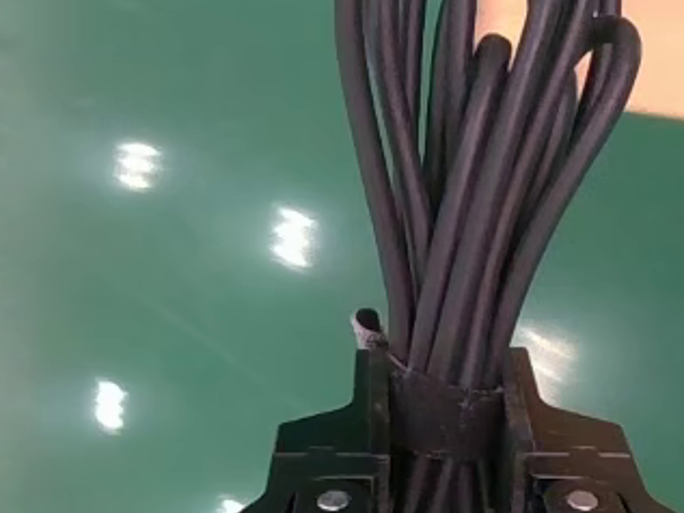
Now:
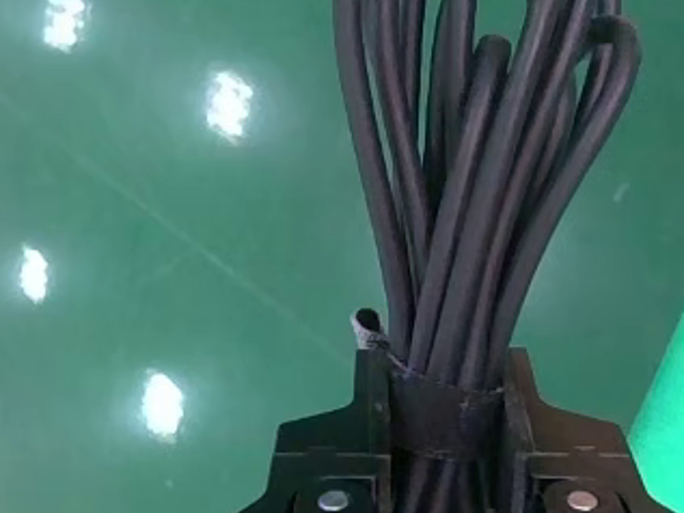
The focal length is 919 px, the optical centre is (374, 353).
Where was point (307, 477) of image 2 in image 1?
on the gripper
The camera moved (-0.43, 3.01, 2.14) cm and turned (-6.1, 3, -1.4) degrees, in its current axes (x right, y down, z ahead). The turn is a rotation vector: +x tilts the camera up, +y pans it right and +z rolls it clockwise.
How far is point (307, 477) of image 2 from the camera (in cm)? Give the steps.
Same point in image 1: it moves with the camera, so can't triangulate
Estimated depth ≈ 12.7 cm
